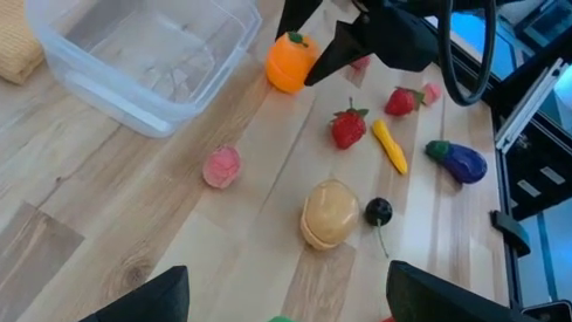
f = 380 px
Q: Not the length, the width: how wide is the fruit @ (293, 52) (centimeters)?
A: The fruit @ (293, 52): about 4 cm.
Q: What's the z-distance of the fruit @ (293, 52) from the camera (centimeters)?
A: Approximately 35 cm.
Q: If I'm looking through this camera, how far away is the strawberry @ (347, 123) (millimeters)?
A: Roughly 368 mm.
